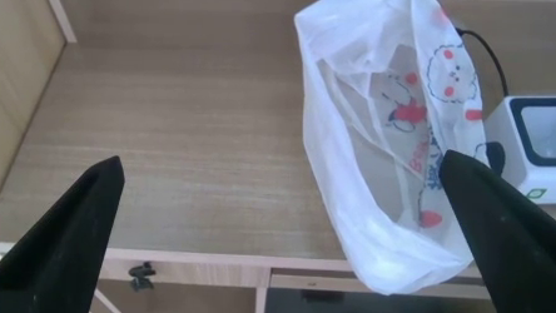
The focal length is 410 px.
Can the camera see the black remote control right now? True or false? False.
